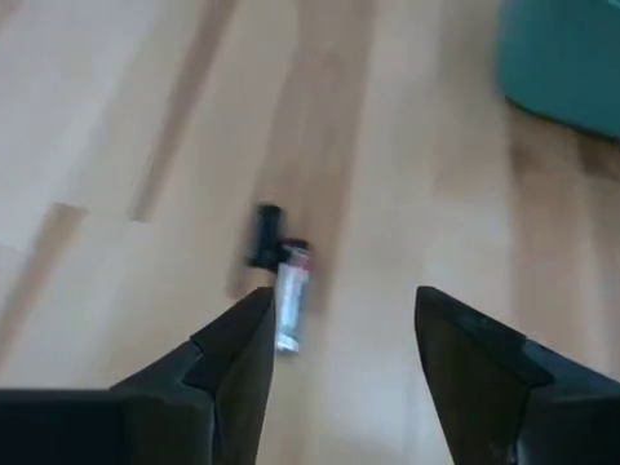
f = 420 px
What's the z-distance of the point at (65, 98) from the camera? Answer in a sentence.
That's 219mm.

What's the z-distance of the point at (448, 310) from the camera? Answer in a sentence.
That's 88mm.

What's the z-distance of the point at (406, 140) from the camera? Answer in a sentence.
That's 234mm.

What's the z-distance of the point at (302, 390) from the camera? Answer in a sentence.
That's 170mm.

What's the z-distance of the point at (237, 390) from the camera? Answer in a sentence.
That's 71mm.

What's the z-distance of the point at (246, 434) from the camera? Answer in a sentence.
That's 77mm.

